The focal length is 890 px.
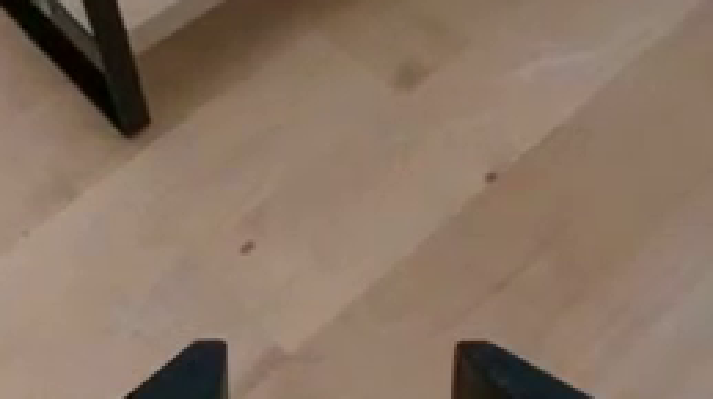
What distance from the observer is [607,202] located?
12.29 inches

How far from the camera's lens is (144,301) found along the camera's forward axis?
0.946 ft

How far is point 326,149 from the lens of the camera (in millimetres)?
323

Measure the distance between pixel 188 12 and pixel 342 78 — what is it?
0.07m

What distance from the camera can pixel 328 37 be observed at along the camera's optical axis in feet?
1.16

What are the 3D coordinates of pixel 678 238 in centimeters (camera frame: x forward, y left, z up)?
(30.5, -10.4, -1.3)

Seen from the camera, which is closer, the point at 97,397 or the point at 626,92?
the point at 97,397

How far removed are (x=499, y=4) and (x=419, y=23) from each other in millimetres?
33

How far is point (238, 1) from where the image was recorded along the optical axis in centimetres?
36.5

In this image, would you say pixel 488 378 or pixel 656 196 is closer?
pixel 488 378

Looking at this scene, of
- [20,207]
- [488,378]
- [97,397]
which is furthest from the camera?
[20,207]

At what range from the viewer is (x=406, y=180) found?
31.6 cm

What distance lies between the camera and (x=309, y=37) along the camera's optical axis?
354 millimetres

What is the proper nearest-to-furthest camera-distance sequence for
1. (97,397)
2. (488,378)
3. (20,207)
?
(488,378)
(97,397)
(20,207)

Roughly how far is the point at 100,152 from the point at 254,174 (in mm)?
59

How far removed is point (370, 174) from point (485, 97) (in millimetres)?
55

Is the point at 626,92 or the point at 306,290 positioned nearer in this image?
the point at 306,290

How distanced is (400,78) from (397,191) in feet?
0.17

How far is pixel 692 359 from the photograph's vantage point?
0.28 meters

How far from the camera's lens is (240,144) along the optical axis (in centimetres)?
32.5

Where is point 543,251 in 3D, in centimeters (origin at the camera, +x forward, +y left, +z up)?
(30.1, -6.0, -1.7)

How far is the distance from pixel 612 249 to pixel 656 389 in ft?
0.16

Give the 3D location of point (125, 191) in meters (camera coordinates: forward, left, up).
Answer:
(0.313, 0.083, 0.003)
